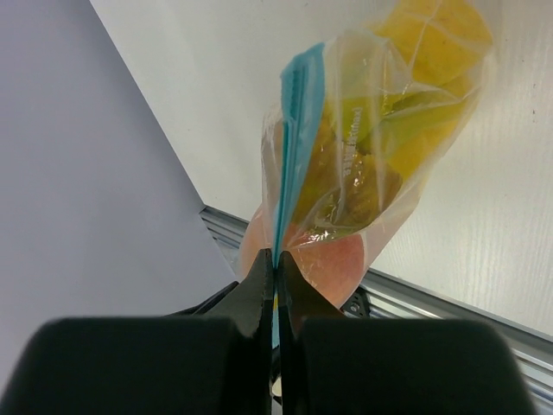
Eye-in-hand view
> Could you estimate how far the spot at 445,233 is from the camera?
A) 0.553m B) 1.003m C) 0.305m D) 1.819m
C)
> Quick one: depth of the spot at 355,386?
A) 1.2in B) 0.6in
A)
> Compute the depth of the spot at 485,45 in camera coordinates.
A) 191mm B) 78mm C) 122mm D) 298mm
A)
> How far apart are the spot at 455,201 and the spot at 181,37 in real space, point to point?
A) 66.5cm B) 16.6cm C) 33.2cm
C)
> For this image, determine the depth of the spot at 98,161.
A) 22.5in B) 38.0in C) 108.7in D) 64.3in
A)
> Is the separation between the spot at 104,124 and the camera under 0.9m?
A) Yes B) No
A)
